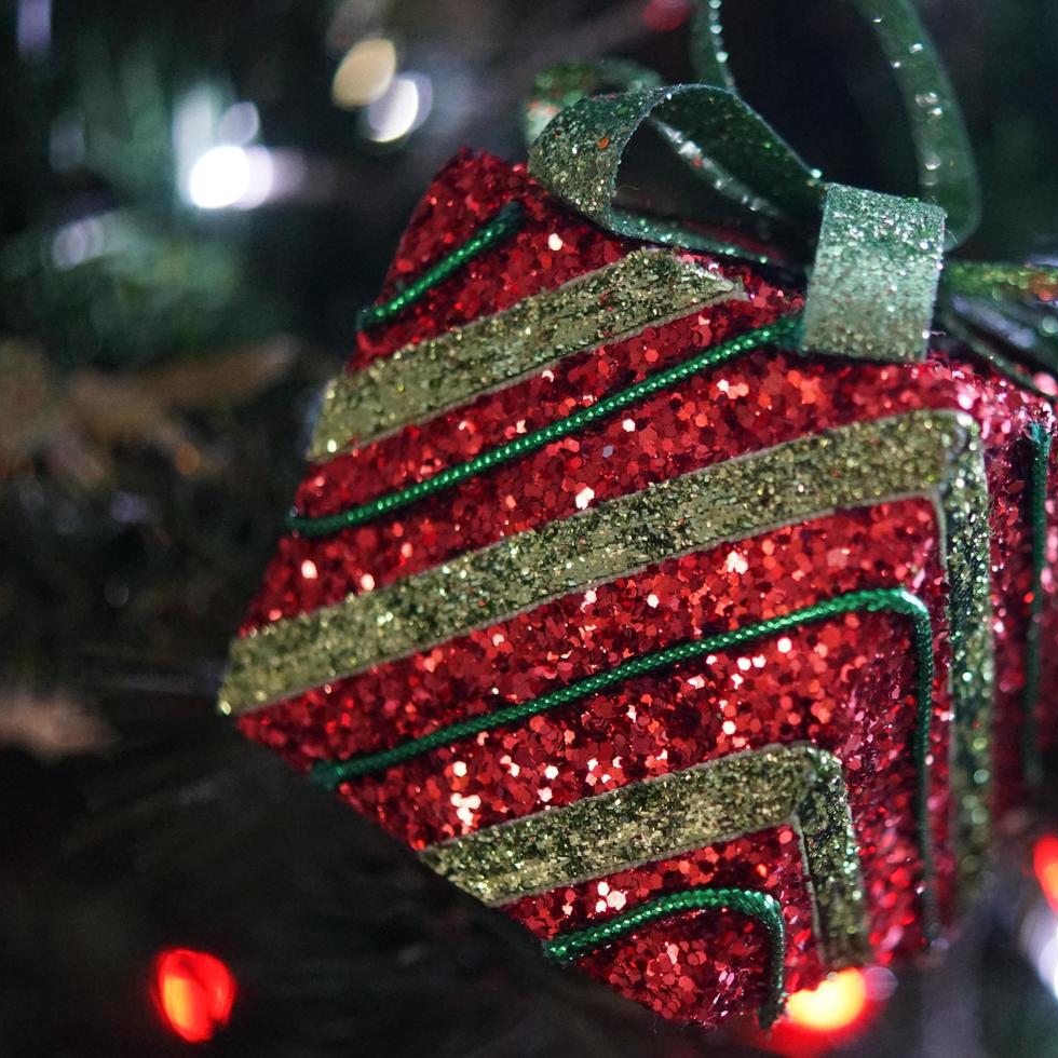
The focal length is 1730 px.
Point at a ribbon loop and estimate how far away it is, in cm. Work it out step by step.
Position in the image: (700, 141)
Edges: (534, 141), (819, 186)
Size in the image = √((819 − 534)² + (186 − 141)²) = 289 px
Physical size ≈ 2.8 cm
Depth = focal length × physical size ÷ size in the image = 1730 × 2.8 ÷ 289 = 16.8 cm
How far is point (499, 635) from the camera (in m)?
0.162
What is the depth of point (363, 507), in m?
0.170
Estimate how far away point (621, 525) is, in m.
0.157
